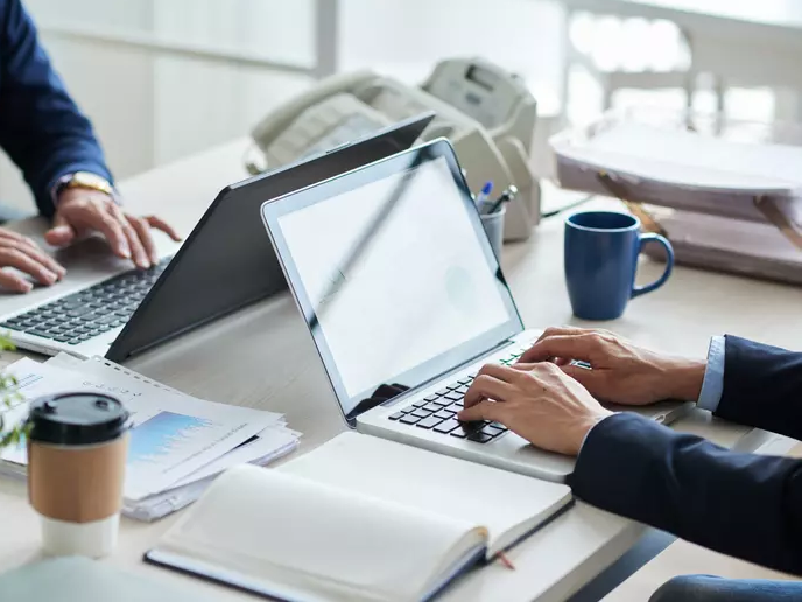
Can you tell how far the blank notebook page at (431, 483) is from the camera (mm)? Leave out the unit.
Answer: 1475
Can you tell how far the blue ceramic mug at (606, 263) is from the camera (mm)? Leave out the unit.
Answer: 1835
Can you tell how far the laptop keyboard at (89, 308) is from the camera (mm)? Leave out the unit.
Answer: 1834
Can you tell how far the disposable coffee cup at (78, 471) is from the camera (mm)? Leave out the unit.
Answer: 1352
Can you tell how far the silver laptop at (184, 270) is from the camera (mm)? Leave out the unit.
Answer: 1698
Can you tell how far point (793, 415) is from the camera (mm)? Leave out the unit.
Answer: 1607
